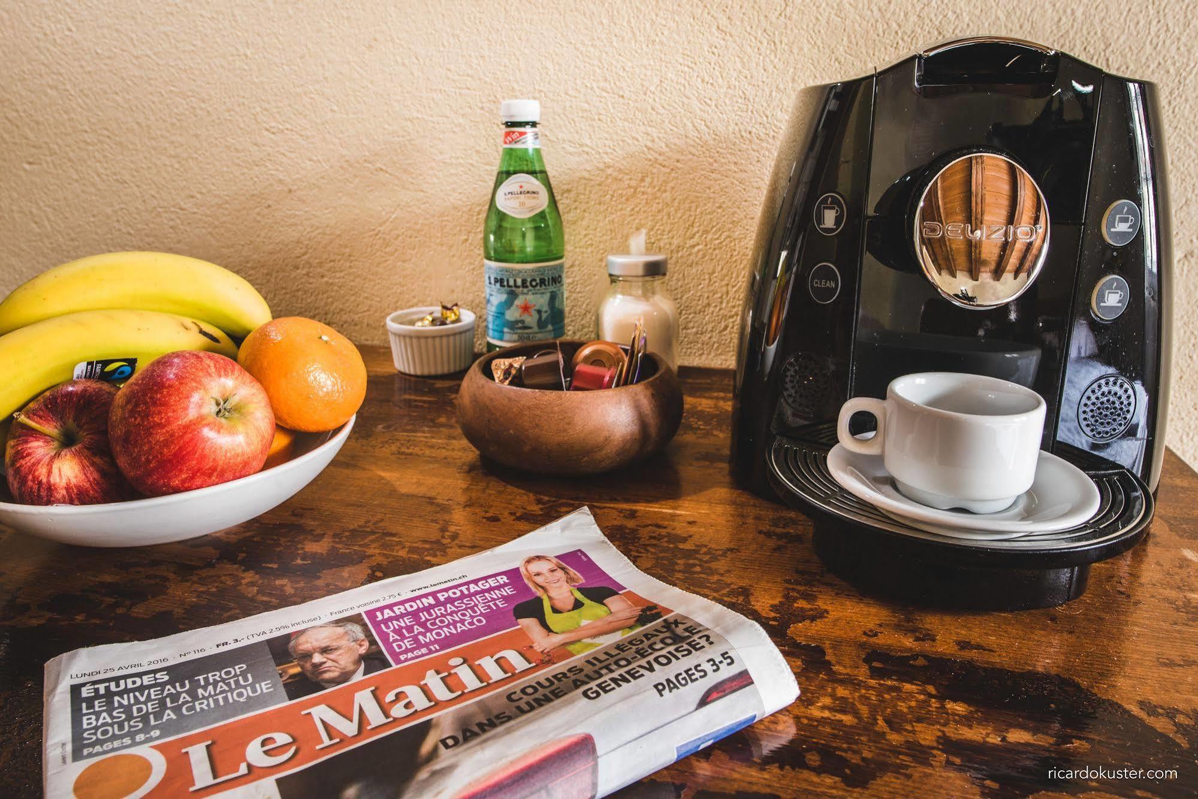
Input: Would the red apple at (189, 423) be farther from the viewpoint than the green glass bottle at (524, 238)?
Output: Nope
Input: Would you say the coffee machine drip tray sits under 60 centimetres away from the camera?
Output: Yep
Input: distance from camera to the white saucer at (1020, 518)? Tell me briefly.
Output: Looks like 42.0 centimetres.
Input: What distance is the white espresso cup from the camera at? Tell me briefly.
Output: Depth: 40.4 centimetres.
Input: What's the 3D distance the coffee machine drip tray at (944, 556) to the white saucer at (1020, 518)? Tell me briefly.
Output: Best guess: 5.9 centimetres.
